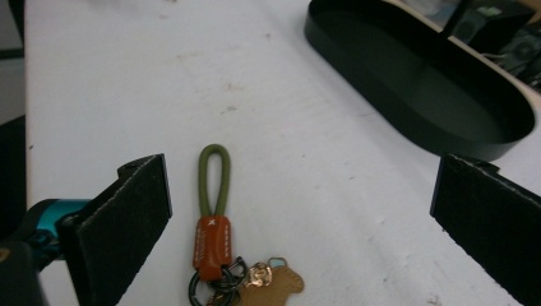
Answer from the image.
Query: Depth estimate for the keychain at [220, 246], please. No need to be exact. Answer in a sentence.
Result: The keychain at [220, 246] lies at roughly 17 centimetres from the camera.
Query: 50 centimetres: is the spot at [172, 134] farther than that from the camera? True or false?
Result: False.
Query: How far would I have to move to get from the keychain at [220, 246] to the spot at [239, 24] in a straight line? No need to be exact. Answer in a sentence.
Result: A string stretched from the keychain at [220, 246] to the spot at [239, 24] would measure 30 centimetres.
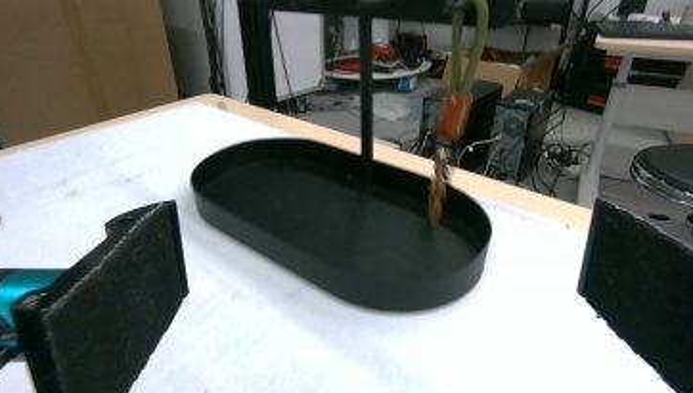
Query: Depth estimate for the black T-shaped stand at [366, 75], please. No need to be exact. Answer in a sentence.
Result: The black T-shaped stand at [366, 75] lies at roughly 36 centimetres from the camera.
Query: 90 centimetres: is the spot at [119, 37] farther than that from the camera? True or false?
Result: True.
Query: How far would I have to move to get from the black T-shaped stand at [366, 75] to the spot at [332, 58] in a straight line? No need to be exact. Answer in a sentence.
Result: A string stretched from the black T-shaped stand at [366, 75] to the spot at [332, 58] would measure 283 centimetres.
